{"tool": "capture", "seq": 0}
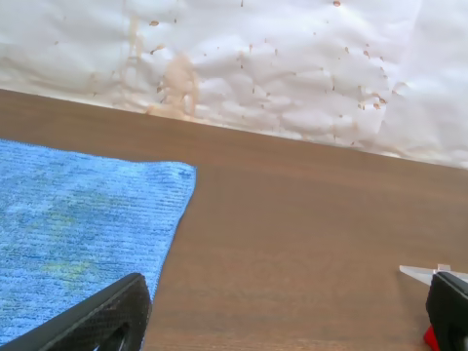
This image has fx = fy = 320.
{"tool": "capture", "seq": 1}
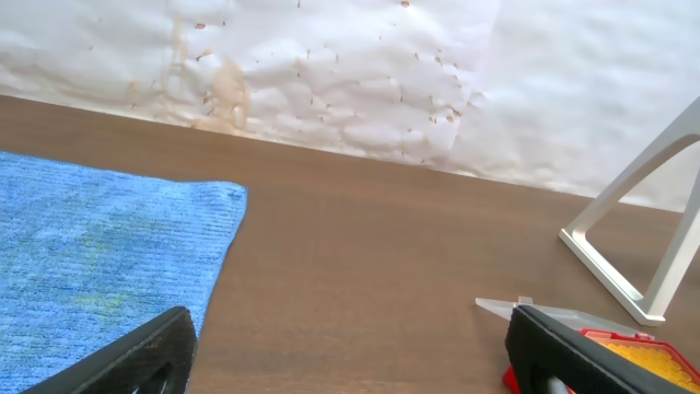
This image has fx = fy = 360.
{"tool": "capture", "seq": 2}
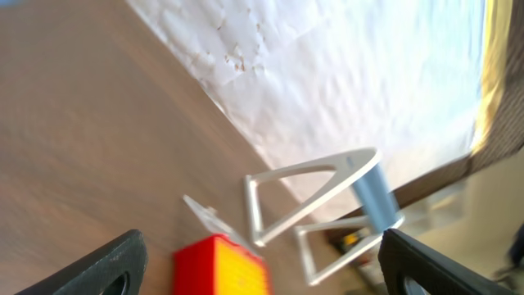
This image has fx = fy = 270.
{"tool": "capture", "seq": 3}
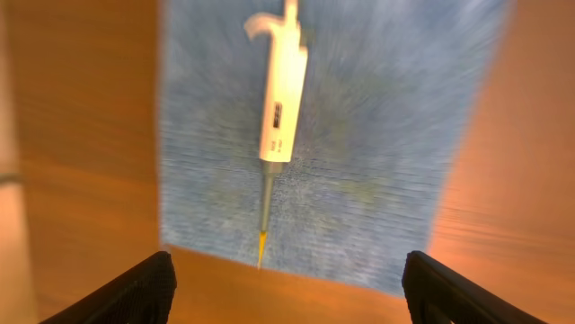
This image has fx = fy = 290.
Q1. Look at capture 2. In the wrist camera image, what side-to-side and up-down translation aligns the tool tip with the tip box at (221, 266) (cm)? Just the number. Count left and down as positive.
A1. (4.5, 16.3)

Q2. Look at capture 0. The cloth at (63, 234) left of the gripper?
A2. yes

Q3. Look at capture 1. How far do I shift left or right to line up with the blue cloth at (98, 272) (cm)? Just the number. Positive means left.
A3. 21.8

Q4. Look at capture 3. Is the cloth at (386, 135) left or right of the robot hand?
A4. right

